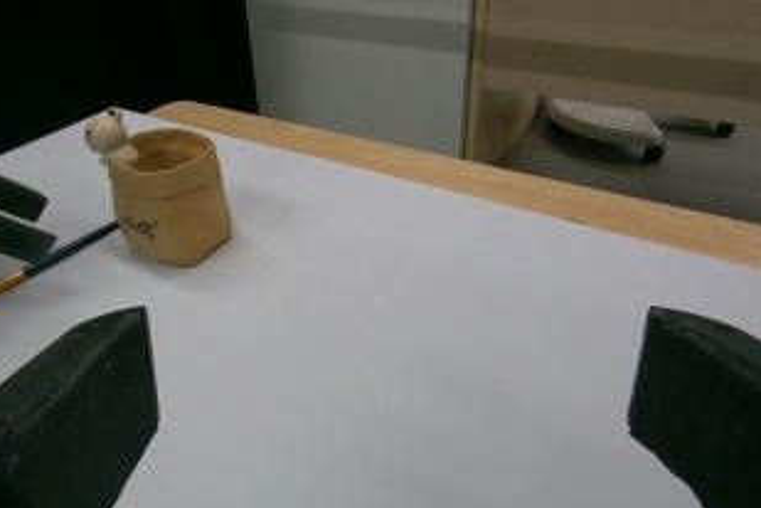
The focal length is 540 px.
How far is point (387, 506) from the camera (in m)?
0.235
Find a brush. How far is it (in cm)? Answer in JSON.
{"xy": [30, 272], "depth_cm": 39.3}
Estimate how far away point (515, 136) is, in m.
1.894
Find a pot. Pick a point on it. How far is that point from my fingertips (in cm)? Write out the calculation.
Where the fingertips would meet: at (386, 326), depth: about 11.2 cm
Pot: at (173, 196), depth: about 35.4 cm
Forward = object depth - fingertip depth = 35.4 - 11.2 = 24.2 cm
Right of the fingertips: about -12.2 cm
Down from the fingertips: about -7.2 cm
Total distance = sqrt(forward^2 + right^2 + down^2) = sqrt(24.2^2 + (-12.2)^2 + (-7.2)^2) = 28.0 cm
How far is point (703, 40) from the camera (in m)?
1.151
